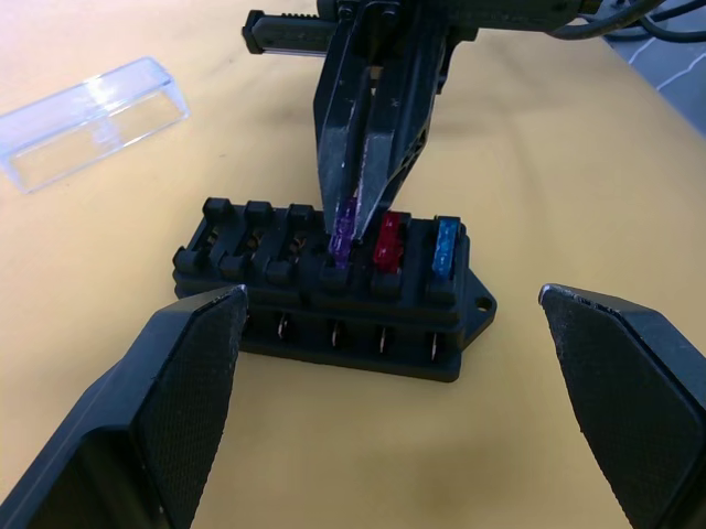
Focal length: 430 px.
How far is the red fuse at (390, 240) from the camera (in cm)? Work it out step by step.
Actual size ≈ 1.9 cm
Edge pixels: (383, 272), (398, 212)
Size in the image = √((398 − 383)² + (272 − 212)²) = 62 px
Distance from the camera = focal length × actual size / size in the image = 430 × 1.9 / 62 = 13.2 cm
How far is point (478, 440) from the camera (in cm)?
11.6
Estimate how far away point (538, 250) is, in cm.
15.6
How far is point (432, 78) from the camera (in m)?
0.126
